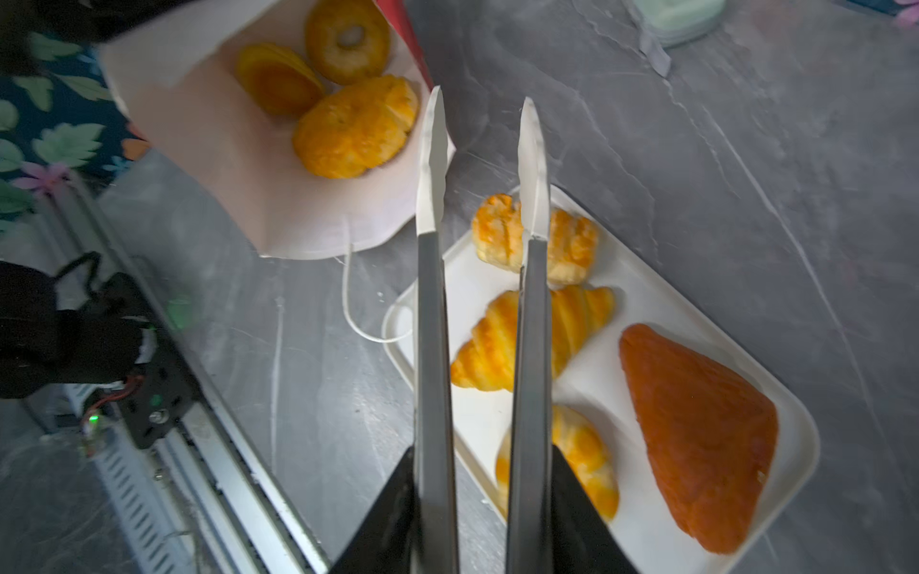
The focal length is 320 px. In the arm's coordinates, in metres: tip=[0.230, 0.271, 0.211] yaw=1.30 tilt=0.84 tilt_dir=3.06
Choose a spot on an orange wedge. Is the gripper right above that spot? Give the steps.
Orange wedge: at (696, 432)
Going straight down, the gripper lands at: (477, 461)
Error right in the image ~ 0.114 m
Error up in the image ~ -0.003 m
Image right, in the arm's axes = (cos(yaw), sin(yaw)) = (cos(1.30), sin(1.30)) = (0.267, 0.964)
Image up, in the arm's axes = (-sin(yaw), cos(yaw)) = (-0.964, 0.267)
Move = error right * image right + error up * image up = 0.114 * (0.267, 0.964) + (-0.003) * (-0.964, 0.267) = (0.033, 0.109) m
Goal = tip + move = (0.230, 0.271) + (0.033, 0.109) = (0.263, 0.380) m
Length of the move = sqrt(0.033**2 + 0.109**2) = 0.114 m
Lined up (within 0.02 m)? 0.114 >= 0.02, so no
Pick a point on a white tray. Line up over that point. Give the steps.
White tray: at (796, 432)
Going straight down, the gripper lands at: (477, 461)
Error right in the image ~ 0.198 m
Error up in the image ~ -0.005 m (as if seen from straight overhead; perspective puts the point's pixel above the landing spot)
Image right, in the arm's axes = (cos(yaw), sin(yaw)) = (cos(1.30), sin(1.30)) = (0.267, 0.964)
Image up, in the arm's axes = (-sin(yaw), cos(yaw)) = (-0.964, 0.267)
Move = error right * image right + error up * image up = 0.198 * (0.267, 0.964) + (-0.005) * (-0.964, 0.267) = (0.058, 0.190) m
Goal = tip + move = (0.230, 0.271) + (0.058, 0.190) = (0.288, 0.461) m
Length of the move = sqrt(0.058**2 + 0.190**2) = 0.199 m
Lined up already (within 0.02 m)? 0.199 >= 0.02, so no
